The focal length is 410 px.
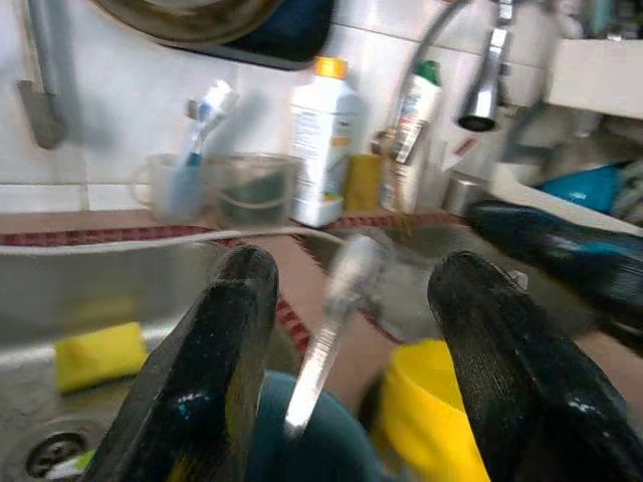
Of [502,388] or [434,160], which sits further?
[434,160]

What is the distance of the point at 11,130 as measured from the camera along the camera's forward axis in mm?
457

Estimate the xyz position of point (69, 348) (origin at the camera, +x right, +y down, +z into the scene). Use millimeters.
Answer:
(-301, 131, 471)

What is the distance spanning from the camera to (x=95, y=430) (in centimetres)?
41.8

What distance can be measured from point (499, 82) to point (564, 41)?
0.888ft

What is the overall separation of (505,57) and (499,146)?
322 millimetres

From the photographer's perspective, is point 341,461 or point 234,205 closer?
point 341,461

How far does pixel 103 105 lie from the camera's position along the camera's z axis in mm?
489

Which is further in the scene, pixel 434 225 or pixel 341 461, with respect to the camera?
pixel 434 225

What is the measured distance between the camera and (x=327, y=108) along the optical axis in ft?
1.730

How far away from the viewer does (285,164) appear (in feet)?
1.754

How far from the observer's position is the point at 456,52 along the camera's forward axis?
2.298 feet

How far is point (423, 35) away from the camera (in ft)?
2.162

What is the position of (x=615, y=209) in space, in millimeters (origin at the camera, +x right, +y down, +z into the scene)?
(505, -51, 690)

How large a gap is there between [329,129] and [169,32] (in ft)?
0.716

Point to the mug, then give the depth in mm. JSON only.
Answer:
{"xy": [312, 446], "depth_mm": 175}

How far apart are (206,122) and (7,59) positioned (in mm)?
213

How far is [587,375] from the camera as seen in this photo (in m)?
0.061

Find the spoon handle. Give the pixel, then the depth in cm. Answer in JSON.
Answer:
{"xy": [330, 332], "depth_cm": 17.8}
